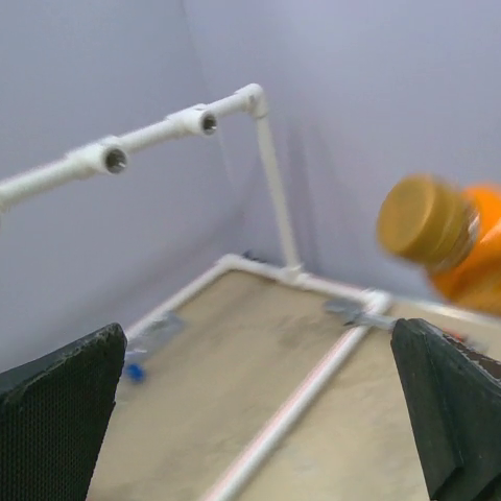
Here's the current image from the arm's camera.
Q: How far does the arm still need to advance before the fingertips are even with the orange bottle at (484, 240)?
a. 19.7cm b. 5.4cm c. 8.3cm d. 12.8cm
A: b
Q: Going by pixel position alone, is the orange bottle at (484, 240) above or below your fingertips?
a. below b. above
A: b
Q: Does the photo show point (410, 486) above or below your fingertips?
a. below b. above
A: a
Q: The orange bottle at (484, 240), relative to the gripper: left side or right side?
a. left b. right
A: b
